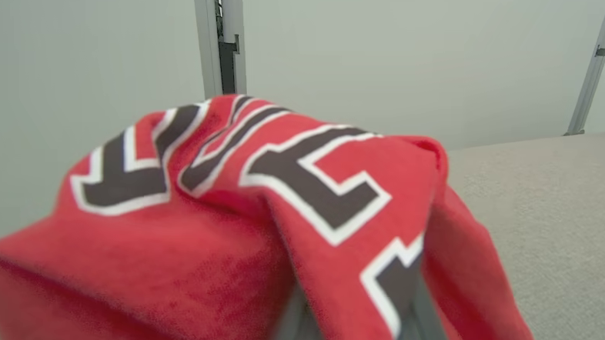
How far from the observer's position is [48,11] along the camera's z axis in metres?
0.590

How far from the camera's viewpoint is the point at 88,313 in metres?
0.071

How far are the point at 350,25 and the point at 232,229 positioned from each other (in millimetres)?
737

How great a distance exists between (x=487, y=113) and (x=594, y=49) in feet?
1.349

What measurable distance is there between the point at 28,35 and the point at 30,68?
47 mm

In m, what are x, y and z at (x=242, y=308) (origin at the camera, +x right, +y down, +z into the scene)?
(-0.011, 0.026, 0.071)

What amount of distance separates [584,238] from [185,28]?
0.649 metres

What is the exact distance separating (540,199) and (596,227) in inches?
2.65

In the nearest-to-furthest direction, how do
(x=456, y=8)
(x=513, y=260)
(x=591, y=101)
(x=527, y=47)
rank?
(x=513, y=260), (x=456, y=8), (x=527, y=47), (x=591, y=101)

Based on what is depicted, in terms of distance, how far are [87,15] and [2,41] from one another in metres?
0.117

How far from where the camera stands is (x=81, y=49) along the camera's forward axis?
62.4cm

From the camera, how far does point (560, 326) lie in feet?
0.828

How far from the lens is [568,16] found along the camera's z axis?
894 millimetres

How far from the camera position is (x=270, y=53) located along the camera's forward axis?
28.41 inches

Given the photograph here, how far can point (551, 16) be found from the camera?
2.885 ft

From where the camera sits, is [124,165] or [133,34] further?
[133,34]

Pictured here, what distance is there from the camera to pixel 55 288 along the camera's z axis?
7.0 cm

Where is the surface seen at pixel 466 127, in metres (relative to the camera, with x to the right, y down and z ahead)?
(0.432, -0.114, 0.948)

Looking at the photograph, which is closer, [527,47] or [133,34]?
[133,34]

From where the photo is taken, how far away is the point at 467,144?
0.974 meters

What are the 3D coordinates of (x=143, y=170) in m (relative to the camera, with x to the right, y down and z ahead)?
(-0.033, 0.000, 0.085)

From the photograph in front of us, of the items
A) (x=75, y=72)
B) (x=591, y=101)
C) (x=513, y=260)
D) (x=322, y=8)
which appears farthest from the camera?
(x=591, y=101)

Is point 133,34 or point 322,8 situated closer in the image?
point 133,34
